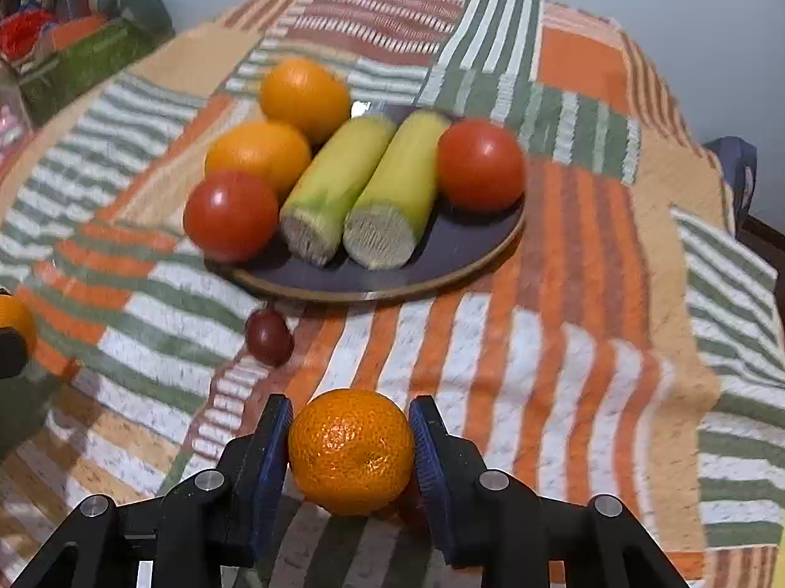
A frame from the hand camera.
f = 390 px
How much is the width of the grape @ column 269, row 337? Measure in cm. Answer: That'd be about 2.0 cm.
Which one is closer up, the grape @ column 269, row 337 or the crowded plate @ column 453, row 249? Answer: The grape is the nearer one.
